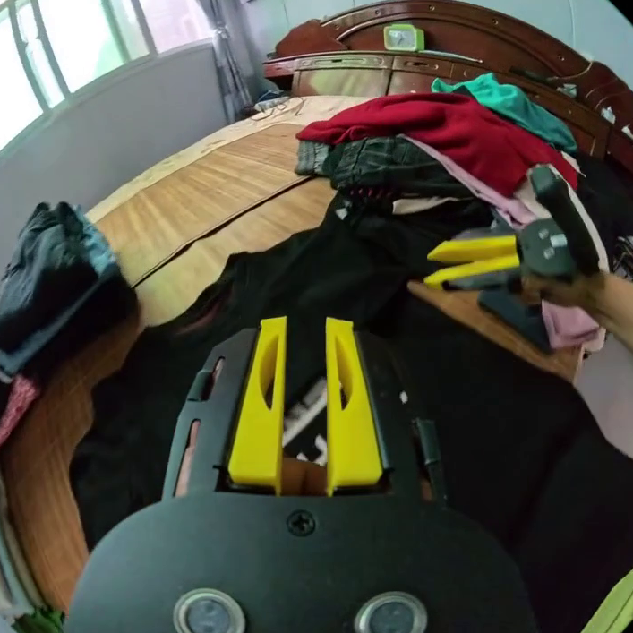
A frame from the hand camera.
<question>How far does the point at column 328, row 101 lie from the point of view of this shot in metres?</question>
<answer>1.274</answer>
<question>The point at column 449, row 409 is how far from the camera in metres?</question>
<answer>0.322</answer>
<question>The point at column 136, row 300 is less than 1 m from camera, true? True or false?</question>
<answer>true</answer>
<question>Between the point at column 93, row 289 and the point at column 296, row 443, which is further from where the shot was taken?</question>
<answer>point at column 93, row 289</answer>
